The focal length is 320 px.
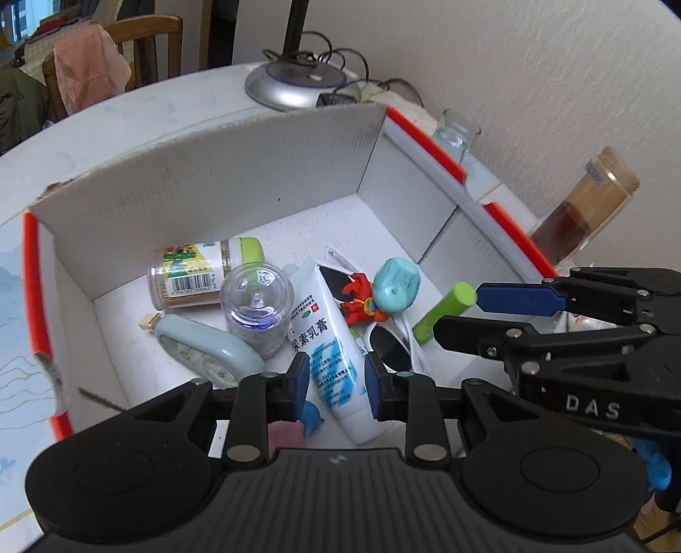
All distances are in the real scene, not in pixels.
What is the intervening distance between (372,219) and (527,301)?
7.57 inches

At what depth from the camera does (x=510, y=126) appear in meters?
0.436

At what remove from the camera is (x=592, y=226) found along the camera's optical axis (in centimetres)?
27.1

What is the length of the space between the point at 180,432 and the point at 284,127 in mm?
206

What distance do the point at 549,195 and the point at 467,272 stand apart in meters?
0.352

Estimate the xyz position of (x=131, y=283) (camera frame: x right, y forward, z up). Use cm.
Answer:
(-16.7, 22.1, 0.0)

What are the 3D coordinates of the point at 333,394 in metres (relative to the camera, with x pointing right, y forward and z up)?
(-0.002, 0.194, -0.070)

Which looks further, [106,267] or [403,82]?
[403,82]

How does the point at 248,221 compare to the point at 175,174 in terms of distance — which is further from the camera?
the point at 248,221

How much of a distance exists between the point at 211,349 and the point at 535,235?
1.222 feet

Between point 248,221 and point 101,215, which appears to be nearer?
point 101,215

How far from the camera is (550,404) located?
0.278ft

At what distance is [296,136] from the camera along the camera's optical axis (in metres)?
0.221

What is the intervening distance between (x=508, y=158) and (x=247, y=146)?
47.0 cm

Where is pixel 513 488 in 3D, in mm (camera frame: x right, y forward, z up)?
(33, 44, -38)

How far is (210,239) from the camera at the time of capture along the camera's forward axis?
25.0 centimetres

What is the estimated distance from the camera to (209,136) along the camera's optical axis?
176 mm

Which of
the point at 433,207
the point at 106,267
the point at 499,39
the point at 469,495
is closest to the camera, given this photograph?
the point at 469,495

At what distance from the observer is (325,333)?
203 mm

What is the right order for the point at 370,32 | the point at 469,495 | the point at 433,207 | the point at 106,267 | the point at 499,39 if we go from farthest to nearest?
1. the point at 370,32
2. the point at 499,39
3. the point at 433,207
4. the point at 106,267
5. the point at 469,495

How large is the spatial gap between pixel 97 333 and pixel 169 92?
0.394 meters

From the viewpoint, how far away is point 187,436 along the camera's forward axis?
0.063 meters

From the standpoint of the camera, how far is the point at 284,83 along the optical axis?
1.271 ft
